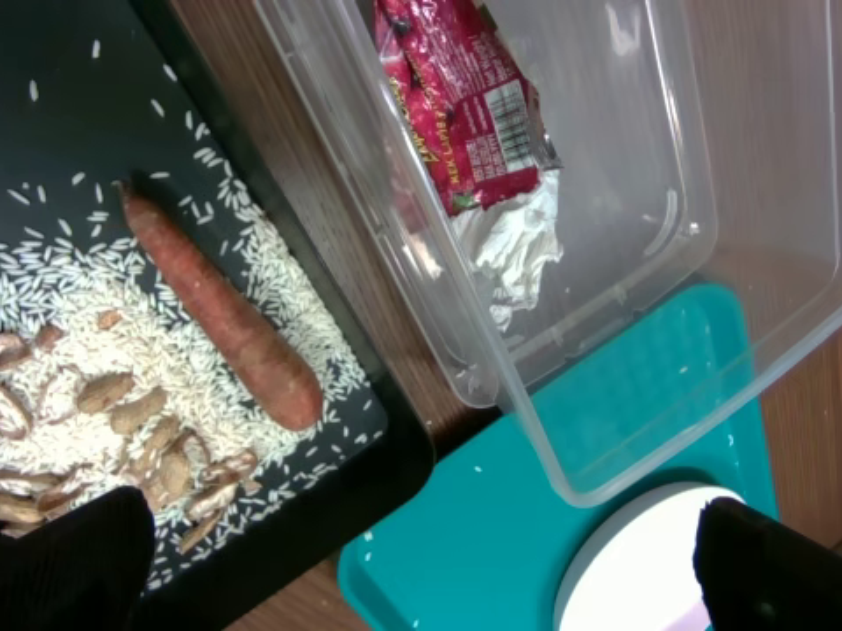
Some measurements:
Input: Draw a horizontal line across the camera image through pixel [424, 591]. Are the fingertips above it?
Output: Yes
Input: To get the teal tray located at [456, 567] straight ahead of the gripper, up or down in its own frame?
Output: down
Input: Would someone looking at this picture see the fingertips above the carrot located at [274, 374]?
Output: No
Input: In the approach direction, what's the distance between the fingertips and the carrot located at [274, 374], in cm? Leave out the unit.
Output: 13.9
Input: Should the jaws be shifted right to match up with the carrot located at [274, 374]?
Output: No
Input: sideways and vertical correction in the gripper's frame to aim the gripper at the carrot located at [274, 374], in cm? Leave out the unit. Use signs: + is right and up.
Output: [-6.5, -5.8]
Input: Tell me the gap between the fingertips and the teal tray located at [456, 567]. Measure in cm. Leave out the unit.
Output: 30.0
